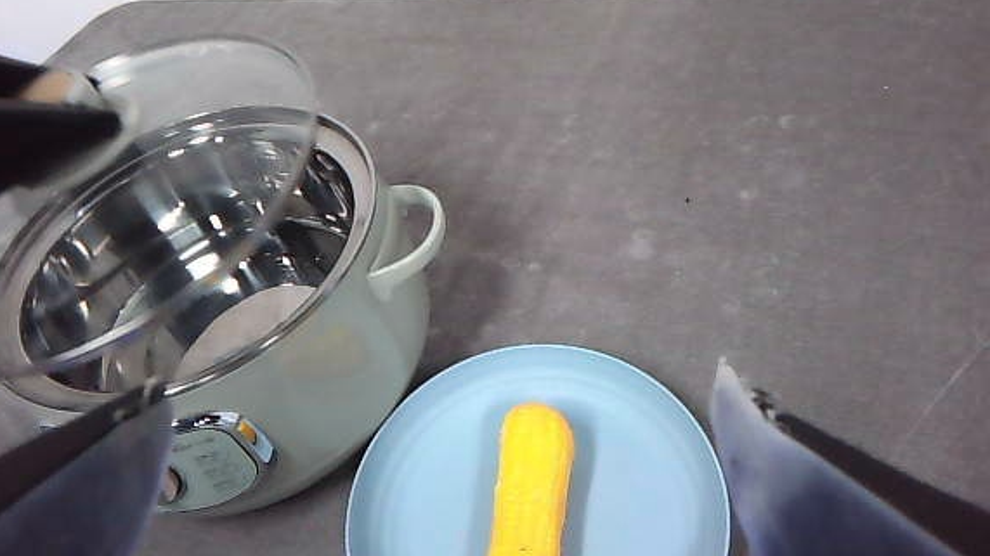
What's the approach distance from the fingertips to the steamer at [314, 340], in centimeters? 23.9 cm
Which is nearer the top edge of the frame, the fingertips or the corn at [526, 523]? the fingertips
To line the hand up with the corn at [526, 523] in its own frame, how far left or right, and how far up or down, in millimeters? right: 39 mm and down: 194 mm
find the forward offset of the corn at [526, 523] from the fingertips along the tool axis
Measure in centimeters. 19.6 cm
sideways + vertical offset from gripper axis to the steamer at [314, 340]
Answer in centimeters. left: 6.8 cm and down: 11.4 cm
